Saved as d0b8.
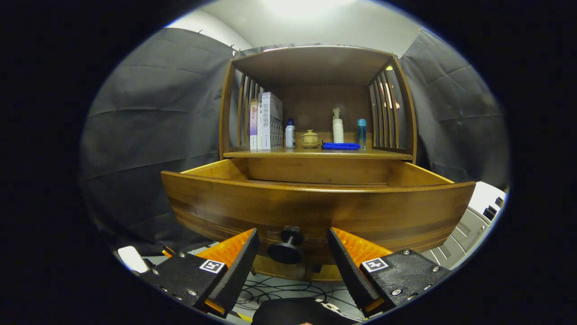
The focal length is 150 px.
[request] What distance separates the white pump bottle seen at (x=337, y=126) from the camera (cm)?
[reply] Roughly 56.7 centimeters.
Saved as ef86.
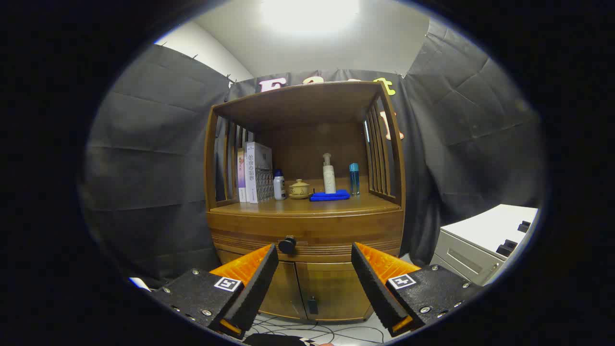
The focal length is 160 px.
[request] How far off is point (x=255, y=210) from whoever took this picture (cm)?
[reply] That's 41.7 centimeters.
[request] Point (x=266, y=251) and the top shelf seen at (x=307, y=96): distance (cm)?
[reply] Straight line: 47.3 centimeters.
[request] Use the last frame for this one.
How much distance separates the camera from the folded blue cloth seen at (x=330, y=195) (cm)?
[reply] The camera is 53.5 centimeters from the folded blue cloth seen at (x=330, y=195).
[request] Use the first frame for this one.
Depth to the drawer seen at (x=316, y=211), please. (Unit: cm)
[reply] Estimated at 14.8 centimeters.
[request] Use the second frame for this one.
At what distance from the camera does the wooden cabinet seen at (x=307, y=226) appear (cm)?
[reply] Depth: 34.8 centimeters.
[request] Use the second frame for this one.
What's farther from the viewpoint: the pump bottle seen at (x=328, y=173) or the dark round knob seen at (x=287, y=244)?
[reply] The pump bottle, it's more distant.
